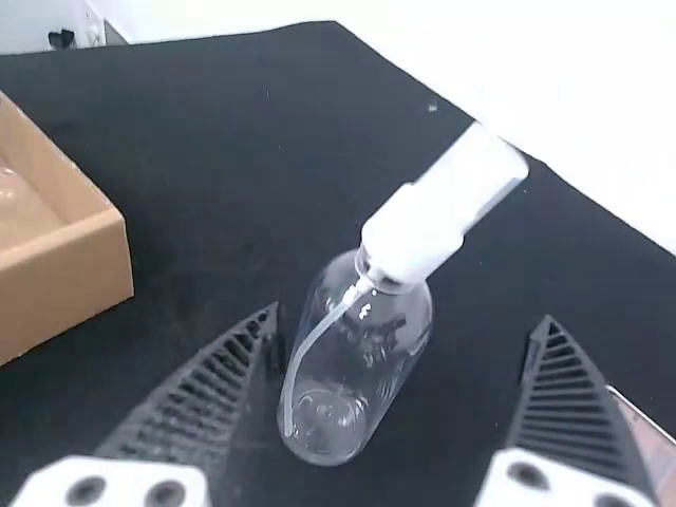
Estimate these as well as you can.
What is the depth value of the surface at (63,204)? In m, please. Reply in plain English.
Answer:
The z-distance from the camera to the surface at (63,204) is 0.237 meters.
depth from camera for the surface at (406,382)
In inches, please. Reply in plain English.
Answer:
The range from the camera to the surface at (406,382) is 8.7 inches.
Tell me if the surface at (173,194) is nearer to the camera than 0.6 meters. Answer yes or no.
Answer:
Yes.
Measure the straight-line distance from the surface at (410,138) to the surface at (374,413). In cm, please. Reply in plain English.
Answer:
The segment joining the surface at (410,138) and the surface at (374,413) has a length of 25.5 centimeters.
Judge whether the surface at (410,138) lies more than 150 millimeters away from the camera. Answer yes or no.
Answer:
Yes.
